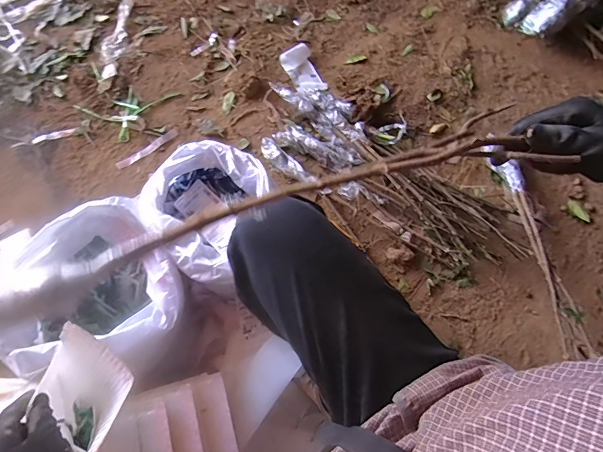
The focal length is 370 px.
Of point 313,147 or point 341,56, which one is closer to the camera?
point 313,147

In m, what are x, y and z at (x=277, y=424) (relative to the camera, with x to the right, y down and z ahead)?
(-0.048, 0.377, 0.737)

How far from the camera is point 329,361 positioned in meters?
0.493

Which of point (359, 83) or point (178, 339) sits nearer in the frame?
point (178, 339)

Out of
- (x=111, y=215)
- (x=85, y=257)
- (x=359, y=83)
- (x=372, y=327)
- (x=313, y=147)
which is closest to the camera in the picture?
(x=372, y=327)

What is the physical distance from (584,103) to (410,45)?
2.697ft

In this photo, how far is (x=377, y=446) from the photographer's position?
0.433 metres

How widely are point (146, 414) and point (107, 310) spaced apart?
20.6cm

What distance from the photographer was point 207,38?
1.034 m

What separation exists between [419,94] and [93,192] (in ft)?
2.877

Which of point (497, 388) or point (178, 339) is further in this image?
point (178, 339)

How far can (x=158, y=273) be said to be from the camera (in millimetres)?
635

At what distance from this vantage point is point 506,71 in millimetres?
1049

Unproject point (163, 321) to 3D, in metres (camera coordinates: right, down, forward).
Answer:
(-0.226, 0.153, 0.604)

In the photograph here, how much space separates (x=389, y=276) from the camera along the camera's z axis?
891 millimetres

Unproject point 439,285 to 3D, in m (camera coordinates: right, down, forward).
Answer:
(0.313, 0.133, 0.884)

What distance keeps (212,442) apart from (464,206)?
0.719 meters

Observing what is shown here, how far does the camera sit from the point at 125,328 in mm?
587

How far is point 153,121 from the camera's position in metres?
0.965

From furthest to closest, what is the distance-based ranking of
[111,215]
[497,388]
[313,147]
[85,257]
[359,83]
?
[359,83]
[313,147]
[85,257]
[111,215]
[497,388]

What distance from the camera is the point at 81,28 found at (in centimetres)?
100.8

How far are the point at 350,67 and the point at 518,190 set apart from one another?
0.534 m

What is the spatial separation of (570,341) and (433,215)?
0.354 meters
